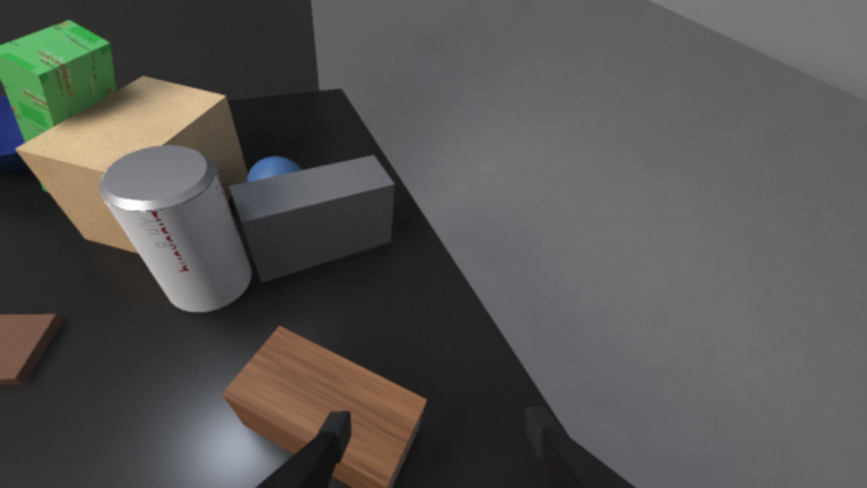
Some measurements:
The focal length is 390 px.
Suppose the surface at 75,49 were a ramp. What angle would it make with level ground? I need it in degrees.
22
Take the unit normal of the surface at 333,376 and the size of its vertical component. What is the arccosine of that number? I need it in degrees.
0
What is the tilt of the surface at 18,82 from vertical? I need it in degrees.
0
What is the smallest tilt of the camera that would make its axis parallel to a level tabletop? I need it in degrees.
47
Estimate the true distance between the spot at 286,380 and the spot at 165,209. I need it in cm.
13
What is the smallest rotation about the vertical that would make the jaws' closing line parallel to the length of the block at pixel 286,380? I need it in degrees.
25
